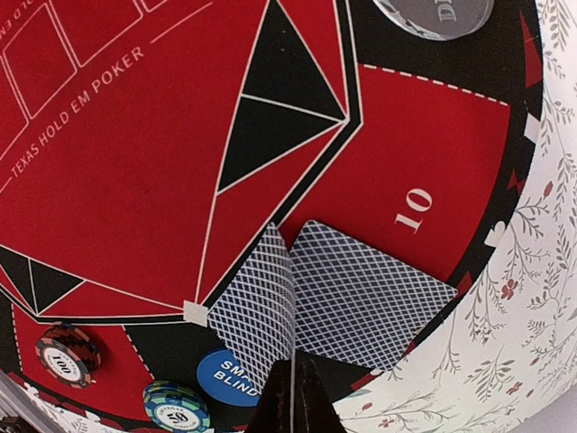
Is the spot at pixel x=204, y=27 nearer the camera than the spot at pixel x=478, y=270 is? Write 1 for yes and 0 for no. 1
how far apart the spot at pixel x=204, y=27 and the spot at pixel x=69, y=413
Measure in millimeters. 289 mm
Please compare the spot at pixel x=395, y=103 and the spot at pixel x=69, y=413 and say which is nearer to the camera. the spot at pixel x=395, y=103
